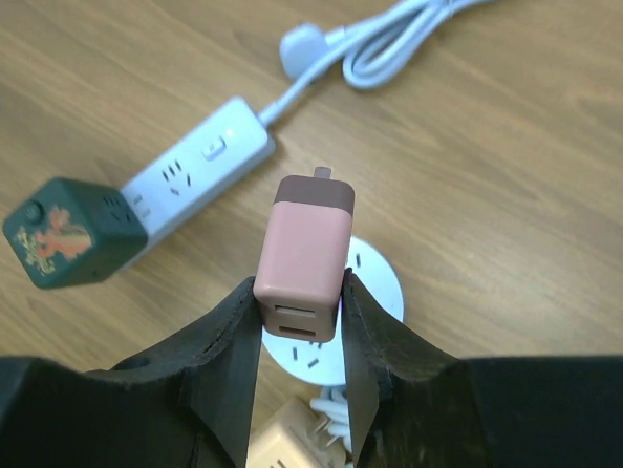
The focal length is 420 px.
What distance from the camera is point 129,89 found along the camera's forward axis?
1.146ft

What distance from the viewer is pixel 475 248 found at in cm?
28.7

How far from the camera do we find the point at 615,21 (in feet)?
0.90

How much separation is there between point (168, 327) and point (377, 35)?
27.3cm

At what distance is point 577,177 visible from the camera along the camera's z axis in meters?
0.28

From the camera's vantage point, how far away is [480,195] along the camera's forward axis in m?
0.29

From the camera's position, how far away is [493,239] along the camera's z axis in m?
0.28

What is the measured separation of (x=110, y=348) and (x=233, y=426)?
0.29 meters

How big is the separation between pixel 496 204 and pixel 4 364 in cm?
29.6

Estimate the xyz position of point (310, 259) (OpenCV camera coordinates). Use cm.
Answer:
(0.0, 0.8, 12.5)

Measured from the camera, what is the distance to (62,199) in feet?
0.85

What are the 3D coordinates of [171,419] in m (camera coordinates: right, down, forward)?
(-0.020, 0.027, 0.060)

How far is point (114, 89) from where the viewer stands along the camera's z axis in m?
0.35

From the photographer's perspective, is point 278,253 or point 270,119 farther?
point 270,119

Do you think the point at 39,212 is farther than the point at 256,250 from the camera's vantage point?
No

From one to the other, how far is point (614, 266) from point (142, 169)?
0.36 metres

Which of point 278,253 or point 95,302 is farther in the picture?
point 95,302

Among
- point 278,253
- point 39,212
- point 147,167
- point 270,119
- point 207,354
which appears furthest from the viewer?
point 147,167

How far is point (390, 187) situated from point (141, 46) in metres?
0.24

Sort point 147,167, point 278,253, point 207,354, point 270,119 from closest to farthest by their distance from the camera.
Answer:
point 207,354 → point 278,253 → point 270,119 → point 147,167

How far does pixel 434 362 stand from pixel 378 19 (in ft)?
0.89

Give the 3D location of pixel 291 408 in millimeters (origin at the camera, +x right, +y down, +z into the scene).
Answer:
(-14, 120, 285)

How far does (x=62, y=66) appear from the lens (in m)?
0.36
